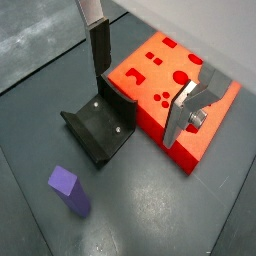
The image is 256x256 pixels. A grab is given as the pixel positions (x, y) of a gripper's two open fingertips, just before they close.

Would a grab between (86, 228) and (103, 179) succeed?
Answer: No

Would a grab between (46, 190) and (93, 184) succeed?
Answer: Yes

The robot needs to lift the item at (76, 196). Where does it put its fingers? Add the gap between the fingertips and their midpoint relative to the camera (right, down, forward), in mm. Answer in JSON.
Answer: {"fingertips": [[60, 210], [77, 172]], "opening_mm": 44, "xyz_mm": [-79, 66, 220]}

